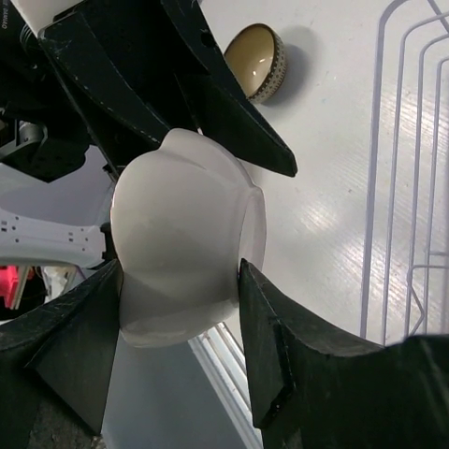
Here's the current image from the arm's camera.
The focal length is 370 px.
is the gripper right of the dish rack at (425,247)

no

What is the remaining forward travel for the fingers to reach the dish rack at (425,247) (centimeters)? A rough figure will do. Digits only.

14

